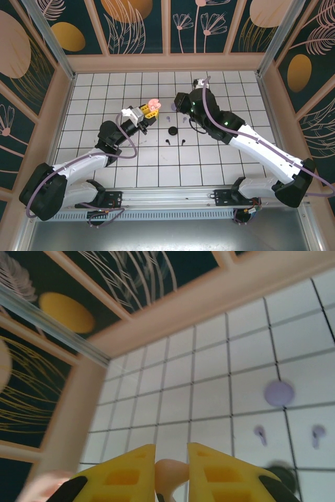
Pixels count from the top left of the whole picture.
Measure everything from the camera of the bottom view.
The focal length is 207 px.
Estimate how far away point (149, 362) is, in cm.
68.5
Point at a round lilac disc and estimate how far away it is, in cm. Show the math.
Location: (278, 393)
Edges: (279, 379), (279, 406)
Span in the image = 406 − 379 = 27 px
Actual span ≈ 5.1 cm
Depth = focal length × actual span / span in the image = 207 × 5.1 / 27 = 39.1 cm
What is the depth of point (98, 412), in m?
0.732
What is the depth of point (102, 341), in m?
0.812
